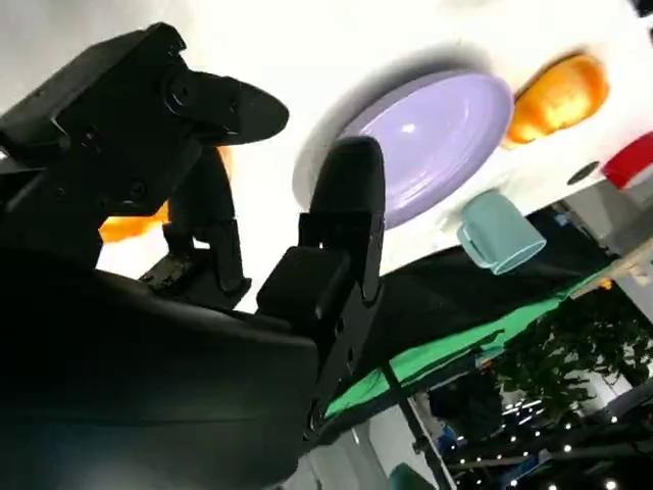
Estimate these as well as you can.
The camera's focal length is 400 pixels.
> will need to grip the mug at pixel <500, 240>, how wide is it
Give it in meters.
approximately 0.111 m
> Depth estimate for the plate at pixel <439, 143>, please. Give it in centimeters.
approximately 37.0 cm
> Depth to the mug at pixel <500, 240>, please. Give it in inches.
approximately 19.8 in
